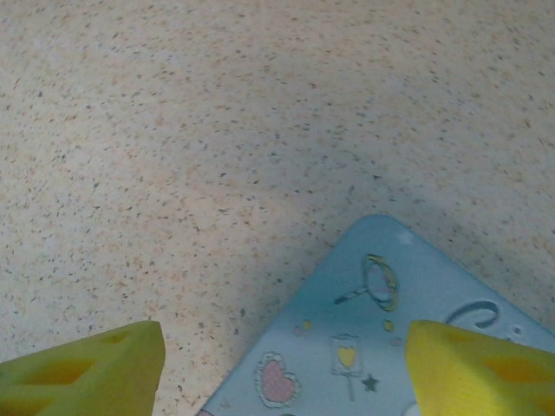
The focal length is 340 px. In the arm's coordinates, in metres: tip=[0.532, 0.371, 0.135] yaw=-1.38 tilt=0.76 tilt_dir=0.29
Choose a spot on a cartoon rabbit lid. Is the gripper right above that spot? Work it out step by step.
Cartoon rabbit lid: pixel (328, 357)
Going straight down, the gripper lands at: (293, 331)
Offset right in the picture ~ 0.013 m
Offset up in the picture ~ -0.010 m
Picture right, in the arm's axes = (cos(yaw), sin(yaw)) = (cos(-1.38), sin(-1.38)) = (0.190, -0.982)
Picture up, in the arm's axes = (-sin(yaw), cos(yaw)) = (0.982, 0.190)
Move = offset right * picture right + offset up * picture up = 0.013 * (0.190, -0.982) + (-0.010) * (0.982, 0.190) = (-0.007, -0.015) m
New position = tip + move = (0.532, 0.371) + (-0.007, -0.015) = (0.525, 0.356) m
Length of the move = sqrt((-0.007)**2 + (-0.015)**2) = 0.017 m
Lined up (within 0.02 m)? 0.017 < 0.02, so yes
